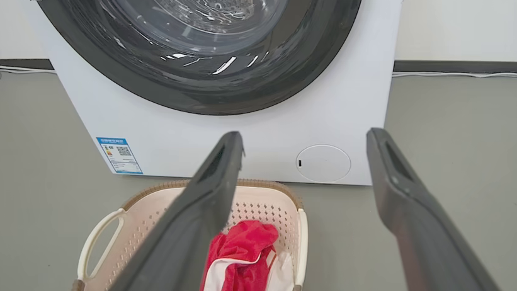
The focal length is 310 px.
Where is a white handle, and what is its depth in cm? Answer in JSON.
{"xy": [116, 214], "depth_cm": 48.9}
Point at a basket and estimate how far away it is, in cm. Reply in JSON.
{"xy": [267, 203], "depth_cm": 53.9}
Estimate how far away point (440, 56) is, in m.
1.068
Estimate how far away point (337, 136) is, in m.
0.619
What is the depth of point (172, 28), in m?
0.523
